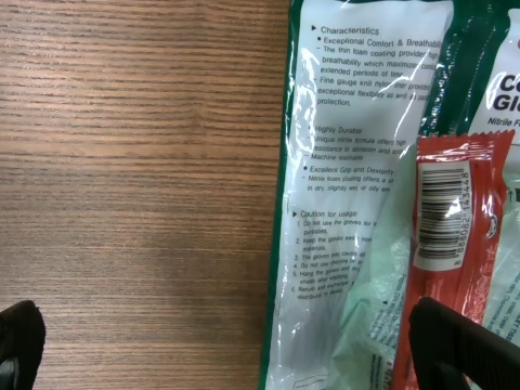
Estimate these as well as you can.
Are the gripper fingertips closer than 7.6 in to the pack @ (368, 195)? True or false?
True
Are the gripper fingertips closer than 5 in to the red packet @ (449, 217)? True or false?
True
